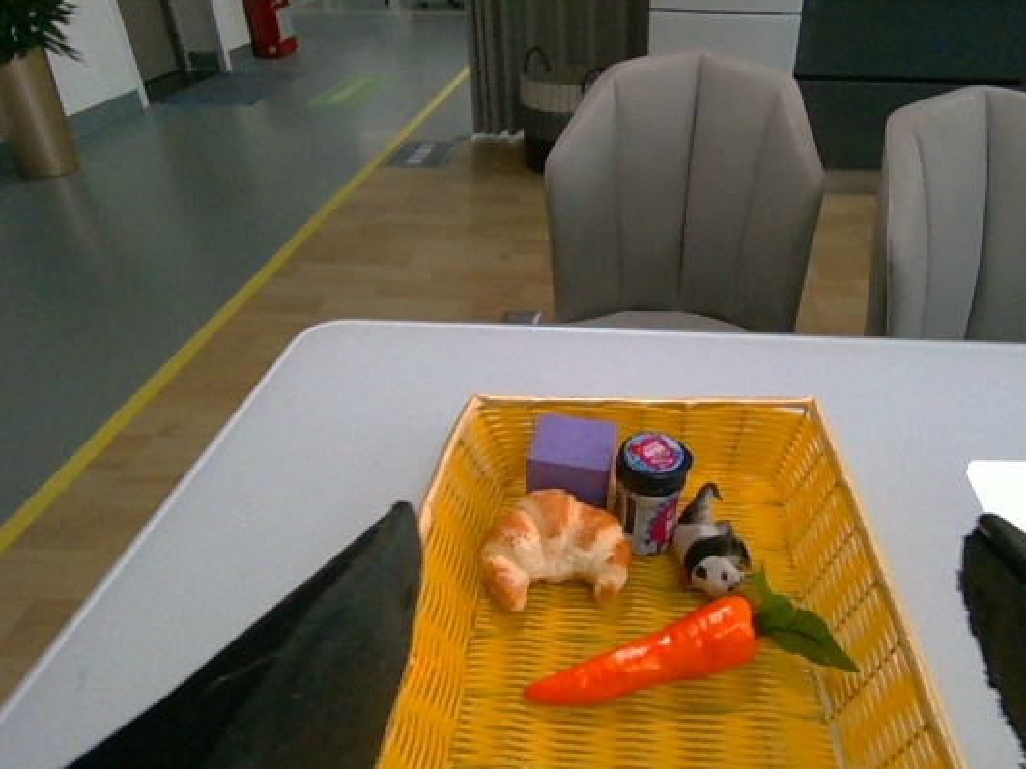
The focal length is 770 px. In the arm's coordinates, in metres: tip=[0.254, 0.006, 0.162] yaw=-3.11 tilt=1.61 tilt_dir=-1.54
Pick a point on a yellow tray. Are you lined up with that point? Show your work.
Yellow tray: at (849, 750)
Spot straight below the gripper: below the picture
Offset right in the picture ≈ 0.129 m
Offset up in the picture ≈ 0.194 m
Picture right, in the arm's axes = (cos(yaw), sin(yaw)) = (cos(-3.11), sin(-3.11)) = (-1.000, -0.032)
Picture up, in the arm's axes = (-sin(yaw), cos(yaw)) = (0.032, -1.000)
Move = offset right × picture right + offset up × picture up = 0.129 × (-1.000, -0.032) + 0.194 × (0.032, -1.000) = (-0.123, -0.198) m
Target = tip + move = (0.254, 0.006) + (-0.123, -0.198) = (0.131, -0.192) m
Distance to move = √((-0.123)² + (-0.198)²) = 0.233 m
Lined up (within 0.02 m)? 0.233 ≥ 0.02, so no
